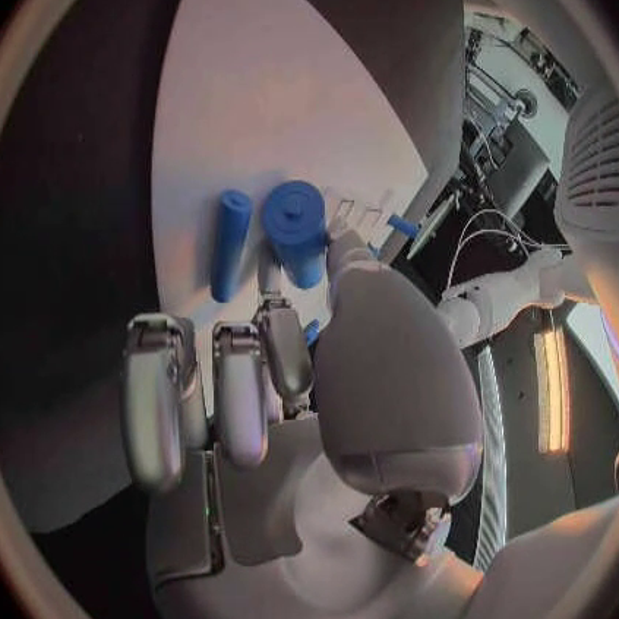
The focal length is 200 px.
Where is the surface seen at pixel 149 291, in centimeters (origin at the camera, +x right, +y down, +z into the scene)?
(-8.4, -0.7, 8.5)

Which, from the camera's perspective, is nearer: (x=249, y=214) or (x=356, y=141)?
(x=249, y=214)

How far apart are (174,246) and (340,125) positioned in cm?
10.6

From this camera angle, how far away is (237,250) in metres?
0.088

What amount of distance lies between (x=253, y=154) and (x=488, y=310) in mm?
466

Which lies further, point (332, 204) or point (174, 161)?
point (332, 204)

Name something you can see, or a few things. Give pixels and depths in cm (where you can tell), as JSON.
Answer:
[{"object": "thick blue cylinder", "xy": [296, 231]}, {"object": "thinner blue peg", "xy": [231, 245], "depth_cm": 8.4}]

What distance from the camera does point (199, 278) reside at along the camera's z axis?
0.339 feet

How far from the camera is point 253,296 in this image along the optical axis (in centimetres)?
16.0

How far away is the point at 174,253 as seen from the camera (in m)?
0.081

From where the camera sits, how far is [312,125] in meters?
0.087

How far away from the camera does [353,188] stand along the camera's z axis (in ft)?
0.509

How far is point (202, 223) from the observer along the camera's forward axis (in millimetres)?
83

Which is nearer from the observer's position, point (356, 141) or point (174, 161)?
point (174, 161)

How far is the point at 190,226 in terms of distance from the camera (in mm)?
79

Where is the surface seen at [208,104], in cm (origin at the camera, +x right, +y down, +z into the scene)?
(-3.6, -5.7, 5.0)

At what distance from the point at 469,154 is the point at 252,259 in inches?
29.65

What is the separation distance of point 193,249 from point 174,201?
0.025m
